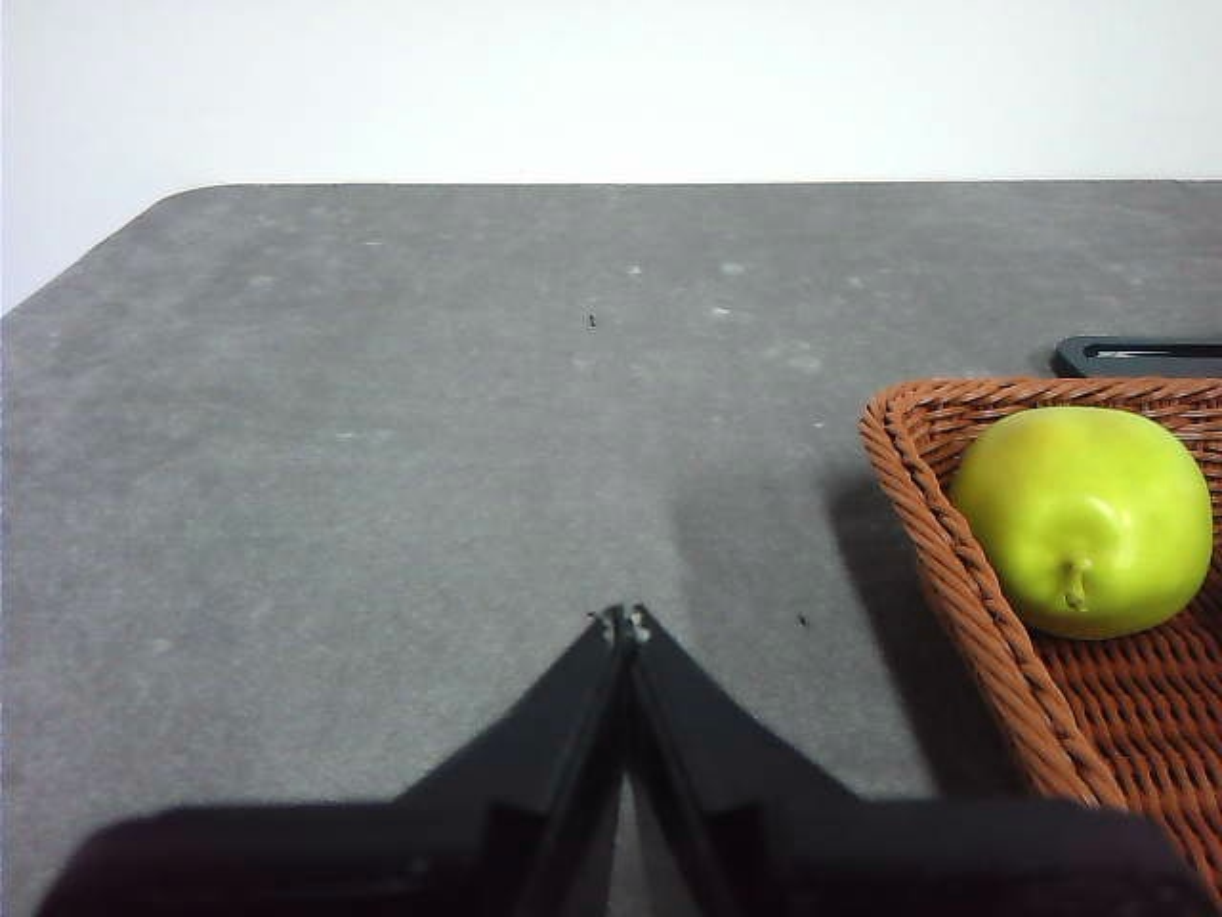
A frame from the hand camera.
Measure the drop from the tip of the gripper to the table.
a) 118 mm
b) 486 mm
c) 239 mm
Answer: a) 118 mm
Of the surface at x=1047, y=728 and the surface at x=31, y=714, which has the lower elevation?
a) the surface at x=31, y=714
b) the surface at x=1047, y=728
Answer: a) the surface at x=31, y=714
